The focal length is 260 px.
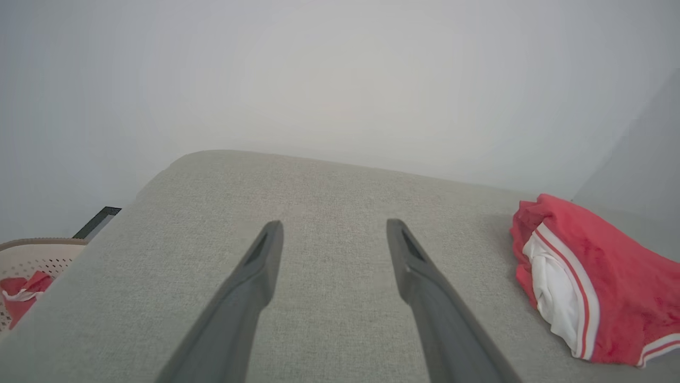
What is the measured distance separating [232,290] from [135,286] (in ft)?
0.81

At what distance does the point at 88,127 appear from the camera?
56.2 centimetres

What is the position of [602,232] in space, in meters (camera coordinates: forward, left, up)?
(0.268, -0.288, -0.054)

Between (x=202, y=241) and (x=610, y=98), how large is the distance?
0.88m

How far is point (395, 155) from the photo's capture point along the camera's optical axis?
63.7 centimetres

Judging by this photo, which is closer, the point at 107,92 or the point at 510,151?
the point at 107,92

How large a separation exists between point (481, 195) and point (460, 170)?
268mm

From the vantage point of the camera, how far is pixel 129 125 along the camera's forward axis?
564 mm

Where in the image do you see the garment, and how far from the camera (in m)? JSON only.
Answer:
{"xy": [611, 255], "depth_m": 0.256}

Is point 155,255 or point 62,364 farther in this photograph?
point 155,255

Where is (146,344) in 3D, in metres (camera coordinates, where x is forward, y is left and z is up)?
(0.206, 0.157, -0.134)

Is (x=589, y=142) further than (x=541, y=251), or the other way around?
(x=589, y=142)

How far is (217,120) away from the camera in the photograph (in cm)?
56.5

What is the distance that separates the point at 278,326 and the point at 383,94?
477 millimetres

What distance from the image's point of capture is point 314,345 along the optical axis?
217mm

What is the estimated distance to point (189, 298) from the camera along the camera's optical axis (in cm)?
23.8

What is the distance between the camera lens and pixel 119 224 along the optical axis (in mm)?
306

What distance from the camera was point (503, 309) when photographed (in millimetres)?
260
